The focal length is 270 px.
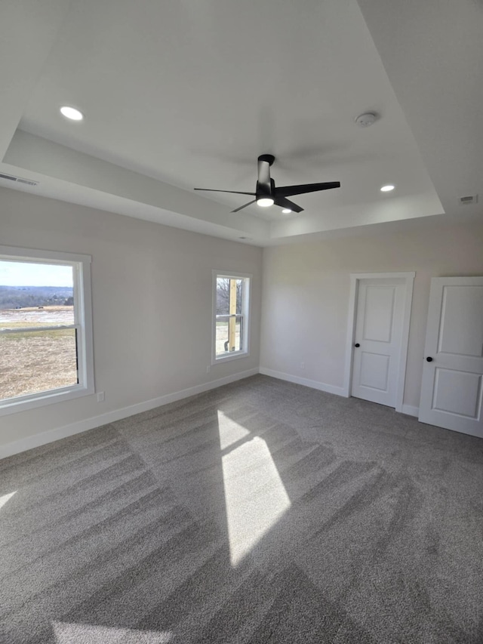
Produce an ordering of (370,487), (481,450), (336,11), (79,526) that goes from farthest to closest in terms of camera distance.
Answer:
(481,450) → (370,487) → (79,526) → (336,11)

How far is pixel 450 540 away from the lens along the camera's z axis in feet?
6.47

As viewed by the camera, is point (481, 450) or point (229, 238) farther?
point (229, 238)

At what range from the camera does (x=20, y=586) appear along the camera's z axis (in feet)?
5.31

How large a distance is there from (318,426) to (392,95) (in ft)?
11.2

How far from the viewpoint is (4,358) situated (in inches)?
110

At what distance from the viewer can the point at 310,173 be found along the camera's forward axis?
2852 millimetres

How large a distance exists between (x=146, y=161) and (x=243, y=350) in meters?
3.81

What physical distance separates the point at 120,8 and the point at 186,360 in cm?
384

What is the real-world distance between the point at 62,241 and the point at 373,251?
4.24m

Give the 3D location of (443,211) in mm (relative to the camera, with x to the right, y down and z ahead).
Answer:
(2301, -1264, 3086)

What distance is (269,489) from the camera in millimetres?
2434

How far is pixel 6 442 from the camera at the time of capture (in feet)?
9.23

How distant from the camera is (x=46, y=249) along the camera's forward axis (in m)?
2.92

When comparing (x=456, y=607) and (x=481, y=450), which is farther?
(x=481, y=450)

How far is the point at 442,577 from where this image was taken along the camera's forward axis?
1710mm

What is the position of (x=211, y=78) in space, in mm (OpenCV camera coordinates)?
(-181, -1475, 1644)

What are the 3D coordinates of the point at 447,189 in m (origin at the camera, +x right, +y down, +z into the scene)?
(1.89, -1.21, 2.47)

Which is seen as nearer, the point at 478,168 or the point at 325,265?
the point at 478,168

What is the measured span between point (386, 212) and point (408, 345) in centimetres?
192

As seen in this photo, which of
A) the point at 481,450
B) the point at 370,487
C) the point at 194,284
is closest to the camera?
the point at 370,487

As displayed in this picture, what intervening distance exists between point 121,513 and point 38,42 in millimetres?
2875

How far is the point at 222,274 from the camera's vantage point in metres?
4.87
